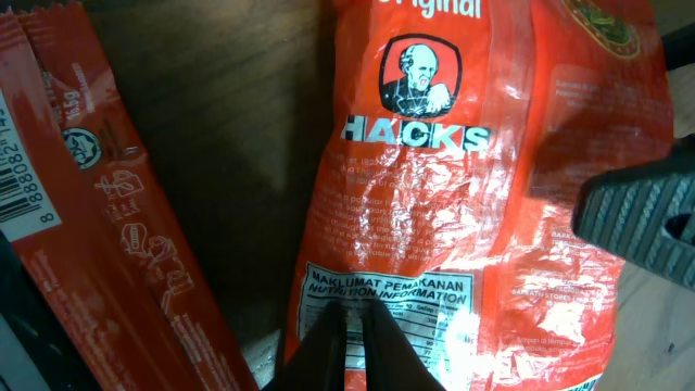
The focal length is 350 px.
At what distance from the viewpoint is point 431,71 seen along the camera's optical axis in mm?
79

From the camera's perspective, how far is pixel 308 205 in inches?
3.63

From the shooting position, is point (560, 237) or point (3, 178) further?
point (560, 237)

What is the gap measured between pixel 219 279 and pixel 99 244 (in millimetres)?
28

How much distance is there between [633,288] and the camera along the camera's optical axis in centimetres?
16.4

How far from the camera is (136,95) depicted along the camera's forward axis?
0.079 metres

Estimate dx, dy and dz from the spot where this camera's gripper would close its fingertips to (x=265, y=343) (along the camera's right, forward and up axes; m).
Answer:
(-0.022, 0.000, -0.007)

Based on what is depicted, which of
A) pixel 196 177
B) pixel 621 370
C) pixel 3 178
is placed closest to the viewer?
pixel 3 178

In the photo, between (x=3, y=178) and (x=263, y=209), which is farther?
(x=263, y=209)

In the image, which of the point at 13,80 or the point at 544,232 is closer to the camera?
the point at 13,80

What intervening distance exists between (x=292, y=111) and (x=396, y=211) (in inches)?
1.52

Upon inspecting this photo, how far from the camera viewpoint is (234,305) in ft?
0.300

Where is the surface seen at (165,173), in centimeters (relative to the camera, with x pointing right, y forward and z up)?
(-4.4, 8.3, 0.5)

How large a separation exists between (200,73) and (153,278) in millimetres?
49

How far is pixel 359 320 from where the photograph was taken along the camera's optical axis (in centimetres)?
8.7

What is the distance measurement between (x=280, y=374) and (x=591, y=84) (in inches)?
3.92

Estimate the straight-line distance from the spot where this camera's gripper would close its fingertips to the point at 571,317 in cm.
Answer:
6.6

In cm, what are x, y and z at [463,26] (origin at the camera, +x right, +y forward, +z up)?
(2.5, 7.8, 3.8)

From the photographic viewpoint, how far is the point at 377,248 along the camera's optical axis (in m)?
0.083

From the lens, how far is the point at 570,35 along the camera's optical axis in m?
0.090

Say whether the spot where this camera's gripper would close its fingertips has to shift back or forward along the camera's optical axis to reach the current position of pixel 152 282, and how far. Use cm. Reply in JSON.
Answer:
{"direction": "back", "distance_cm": 1.7}

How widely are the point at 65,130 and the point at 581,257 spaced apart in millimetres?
129

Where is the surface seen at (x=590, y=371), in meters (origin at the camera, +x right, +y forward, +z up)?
(0.073, 0.107, -0.054)

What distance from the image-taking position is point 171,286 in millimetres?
80

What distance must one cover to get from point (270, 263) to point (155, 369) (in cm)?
3.4

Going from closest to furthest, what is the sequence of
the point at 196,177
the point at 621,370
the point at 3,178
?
the point at 3,178 < the point at 196,177 < the point at 621,370

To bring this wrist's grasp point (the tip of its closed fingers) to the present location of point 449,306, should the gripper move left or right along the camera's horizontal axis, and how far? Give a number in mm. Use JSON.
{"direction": "right", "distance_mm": 27}
